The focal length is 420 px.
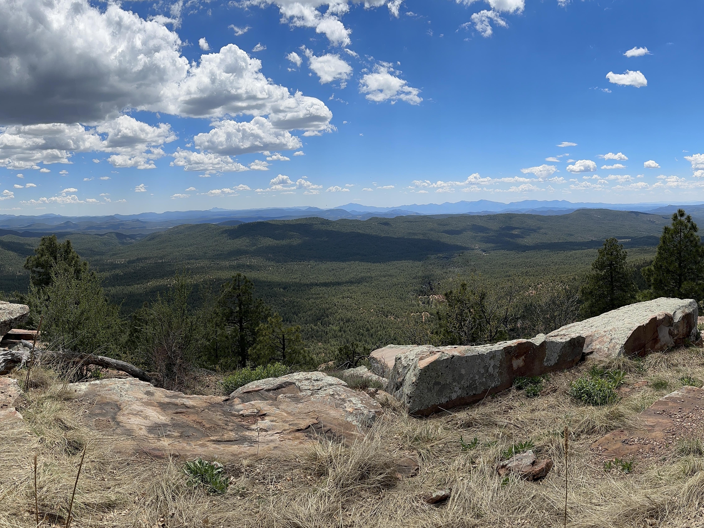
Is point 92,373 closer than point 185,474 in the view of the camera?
No

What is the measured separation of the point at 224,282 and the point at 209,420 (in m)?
24.5

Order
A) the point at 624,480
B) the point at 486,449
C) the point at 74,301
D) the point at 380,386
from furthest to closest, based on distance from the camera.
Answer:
the point at 74,301
the point at 380,386
the point at 486,449
the point at 624,480

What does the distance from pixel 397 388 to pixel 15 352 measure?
734cm

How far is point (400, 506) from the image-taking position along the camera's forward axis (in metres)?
4.68

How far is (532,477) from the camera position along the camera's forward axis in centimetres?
516

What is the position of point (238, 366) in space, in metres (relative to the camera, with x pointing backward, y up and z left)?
(-26.78, -6.44, 7.07)

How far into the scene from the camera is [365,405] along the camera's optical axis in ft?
25.9

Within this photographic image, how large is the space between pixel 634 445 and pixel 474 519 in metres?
3.05

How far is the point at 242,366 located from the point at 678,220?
96.0ft

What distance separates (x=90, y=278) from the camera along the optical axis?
81.9 ft

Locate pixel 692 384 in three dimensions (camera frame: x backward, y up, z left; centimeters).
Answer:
(-795, -234, -661)

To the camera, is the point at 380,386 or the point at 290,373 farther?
the point at 290,373

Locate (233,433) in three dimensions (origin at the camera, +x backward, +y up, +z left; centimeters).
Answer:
(-642, -255, 177)

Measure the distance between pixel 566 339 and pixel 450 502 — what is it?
650 centimetres

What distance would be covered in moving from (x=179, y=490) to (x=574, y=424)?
5744 millimetres

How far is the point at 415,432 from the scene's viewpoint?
22.0ft

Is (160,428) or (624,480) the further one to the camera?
(160,428)

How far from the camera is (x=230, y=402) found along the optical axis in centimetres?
786

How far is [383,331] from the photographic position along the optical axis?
2863 inches

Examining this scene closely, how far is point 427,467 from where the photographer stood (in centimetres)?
572

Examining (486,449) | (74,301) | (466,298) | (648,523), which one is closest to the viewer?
(648,523)

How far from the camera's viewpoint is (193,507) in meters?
4.37
